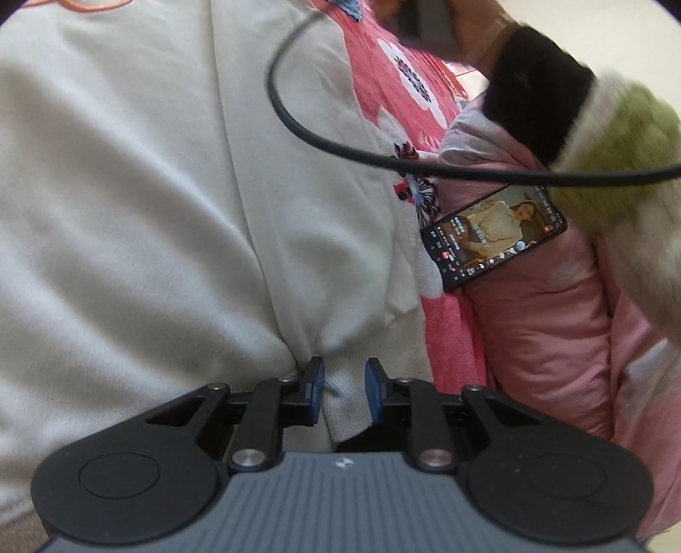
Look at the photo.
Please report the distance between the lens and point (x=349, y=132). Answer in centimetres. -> It's roughly 20.2 centimetres from the lens.
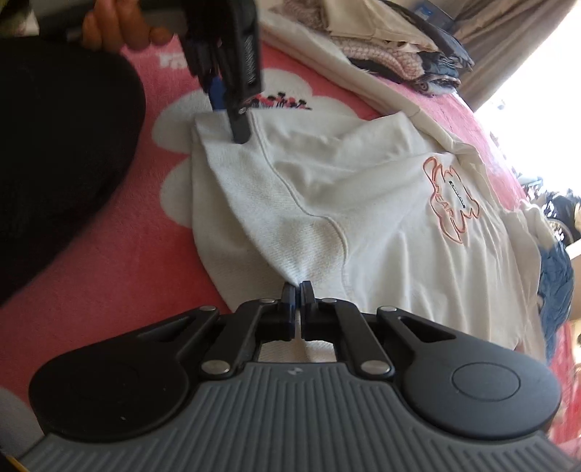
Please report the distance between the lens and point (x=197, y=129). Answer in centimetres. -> It's roughly 23.1 centimetres from the lens.
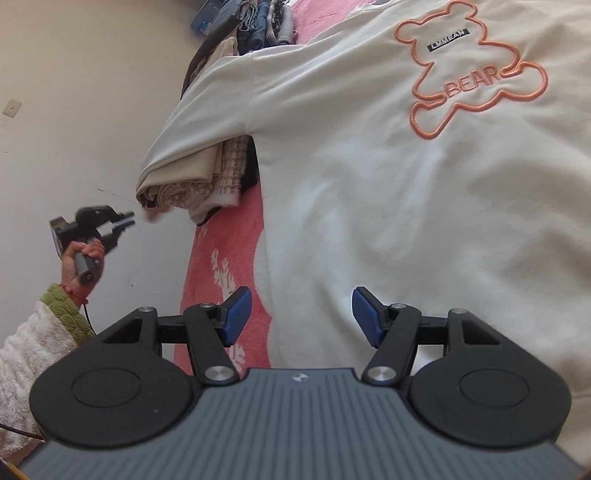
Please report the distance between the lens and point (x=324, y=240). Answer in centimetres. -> It's roughly 26.0 centimetres from the lens.
